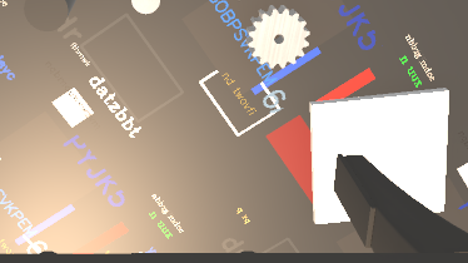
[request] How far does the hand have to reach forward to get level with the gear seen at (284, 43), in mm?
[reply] About 242mm.
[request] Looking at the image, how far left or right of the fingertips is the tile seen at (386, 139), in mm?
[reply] 163mm right.
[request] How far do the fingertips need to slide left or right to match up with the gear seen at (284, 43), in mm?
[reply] 87mm right.
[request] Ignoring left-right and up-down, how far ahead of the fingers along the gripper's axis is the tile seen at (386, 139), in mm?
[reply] About 248mm.
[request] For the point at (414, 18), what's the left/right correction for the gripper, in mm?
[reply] 175mm right.
